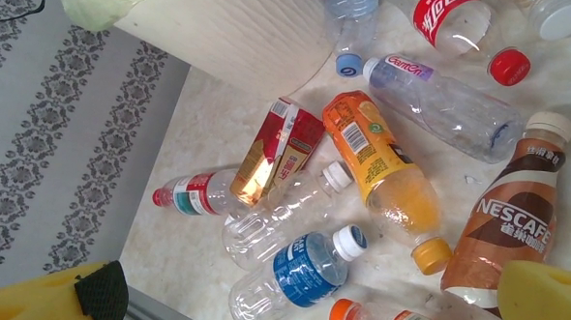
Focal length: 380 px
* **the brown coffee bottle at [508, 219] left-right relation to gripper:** right
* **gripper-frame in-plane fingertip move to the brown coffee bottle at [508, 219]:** right by 13.8 cm, then down by 9.4 cm
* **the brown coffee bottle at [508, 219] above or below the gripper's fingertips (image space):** above
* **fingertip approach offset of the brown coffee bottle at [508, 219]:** 14.2 cm
